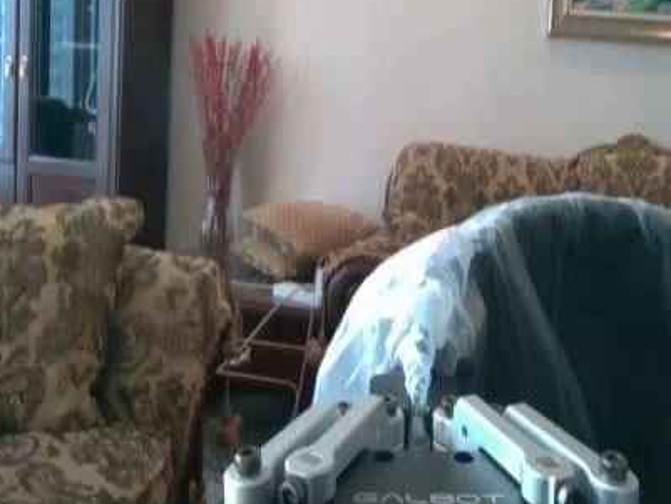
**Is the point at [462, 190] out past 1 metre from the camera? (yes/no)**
Yes

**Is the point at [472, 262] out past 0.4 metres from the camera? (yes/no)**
No

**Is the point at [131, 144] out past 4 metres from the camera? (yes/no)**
No

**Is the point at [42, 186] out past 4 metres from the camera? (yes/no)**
No

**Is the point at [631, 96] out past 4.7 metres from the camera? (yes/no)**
No

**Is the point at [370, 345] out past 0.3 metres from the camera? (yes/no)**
No

